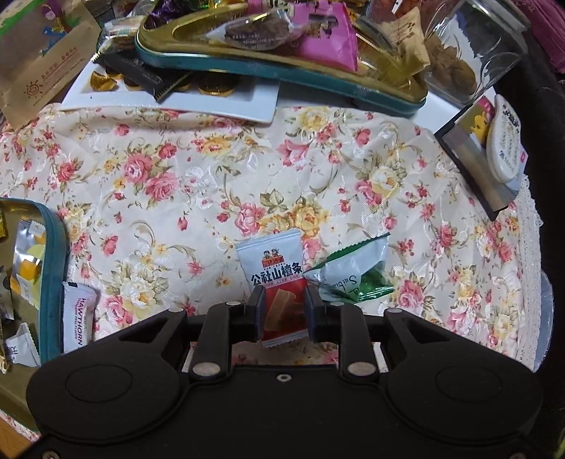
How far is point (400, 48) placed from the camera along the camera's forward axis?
22.3cm

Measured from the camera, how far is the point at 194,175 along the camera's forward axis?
0.648 feet

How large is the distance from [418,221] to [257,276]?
152mm

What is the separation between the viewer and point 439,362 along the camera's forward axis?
0.184 feet

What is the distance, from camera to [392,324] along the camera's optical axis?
8.5cm

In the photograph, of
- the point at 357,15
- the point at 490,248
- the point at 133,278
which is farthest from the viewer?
the point at 490,248

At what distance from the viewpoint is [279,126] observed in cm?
21.0

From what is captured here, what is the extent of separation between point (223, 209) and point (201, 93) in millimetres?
113

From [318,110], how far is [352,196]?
0.264ft

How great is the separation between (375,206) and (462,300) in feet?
0.443

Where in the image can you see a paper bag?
(39, 60)

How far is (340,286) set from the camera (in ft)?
0.550

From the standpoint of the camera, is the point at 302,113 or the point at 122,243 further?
the point at 302,113

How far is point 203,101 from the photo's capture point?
19.9 cm

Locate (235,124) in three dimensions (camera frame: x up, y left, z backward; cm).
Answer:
(9.1, 4.3, -21.1)

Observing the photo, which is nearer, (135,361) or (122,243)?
(135,361)

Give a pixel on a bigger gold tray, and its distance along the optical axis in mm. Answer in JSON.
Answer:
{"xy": [282, 67], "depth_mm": 189}

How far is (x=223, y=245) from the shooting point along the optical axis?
0.191 metres

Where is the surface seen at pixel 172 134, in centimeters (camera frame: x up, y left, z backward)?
(8.4, 9.9, -20.6)
